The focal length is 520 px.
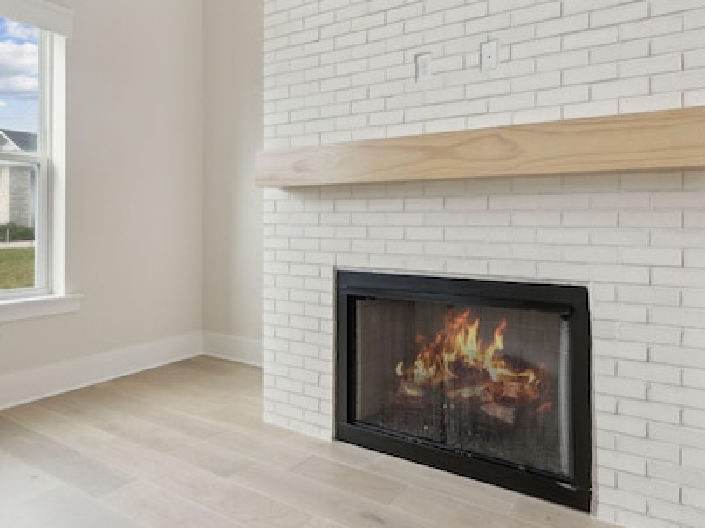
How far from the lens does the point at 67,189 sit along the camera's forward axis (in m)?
3.38

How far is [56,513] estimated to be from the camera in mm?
2069

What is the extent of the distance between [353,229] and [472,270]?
25.5 inches

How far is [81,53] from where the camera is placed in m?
3.37

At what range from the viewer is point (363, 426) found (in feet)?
8.27

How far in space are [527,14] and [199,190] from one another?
9.75 feet

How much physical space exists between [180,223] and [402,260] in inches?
91.5

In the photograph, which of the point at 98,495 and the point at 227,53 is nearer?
the point at 98,495

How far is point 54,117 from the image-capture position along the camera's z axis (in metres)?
3.37

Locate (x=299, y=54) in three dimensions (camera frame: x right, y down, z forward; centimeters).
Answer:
(-26, -107, 263)

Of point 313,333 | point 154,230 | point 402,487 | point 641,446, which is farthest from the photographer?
point 154,230

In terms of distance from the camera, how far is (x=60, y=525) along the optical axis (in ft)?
6.53

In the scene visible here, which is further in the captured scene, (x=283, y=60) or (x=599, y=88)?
(x=283, y=60)

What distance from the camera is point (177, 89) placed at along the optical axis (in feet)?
13.0

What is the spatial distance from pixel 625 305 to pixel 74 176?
3.24m

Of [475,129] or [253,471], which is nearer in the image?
[475,129]

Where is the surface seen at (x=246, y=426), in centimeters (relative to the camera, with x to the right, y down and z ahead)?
(-53, 83, 282)

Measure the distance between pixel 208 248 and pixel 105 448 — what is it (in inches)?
74.1

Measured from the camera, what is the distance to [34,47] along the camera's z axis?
3.29 meters

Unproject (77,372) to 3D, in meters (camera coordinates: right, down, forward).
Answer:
(-1.71, 0.67, 3.52)

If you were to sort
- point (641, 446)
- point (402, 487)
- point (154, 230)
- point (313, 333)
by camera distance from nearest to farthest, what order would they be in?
point (641, 446)
point (402, 487)
point (313, 333)
point (154, 230)

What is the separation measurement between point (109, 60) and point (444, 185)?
260 centimetres

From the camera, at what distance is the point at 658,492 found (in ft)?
5.67
